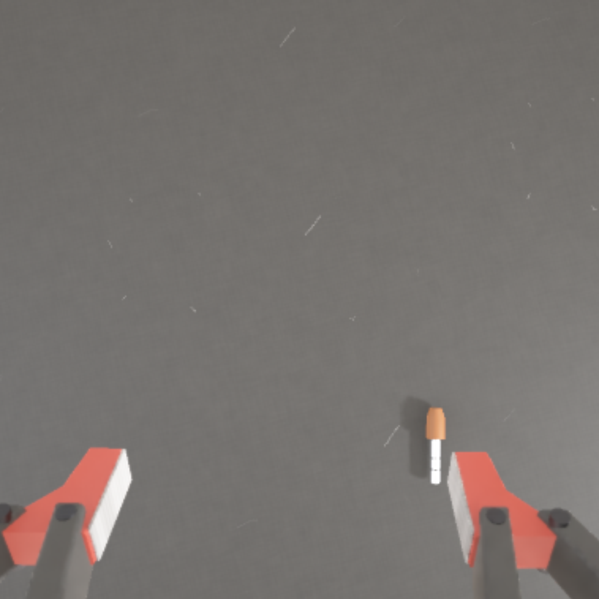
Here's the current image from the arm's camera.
### Nearer to the end effector: point (x=337, y=400) or point (x=32, y=248)?
Point (x=337, y=400).

### Give the lateral move that would center the gripper on the plug located at (x=435, y=437).
Right: 7.9 cm.

### camera to the plug located at (x=435, y=437) distance pls
39.2 cm.

### Approach-axis distance from fingertips to point (x=312, y=327), please.
22.8 cm.

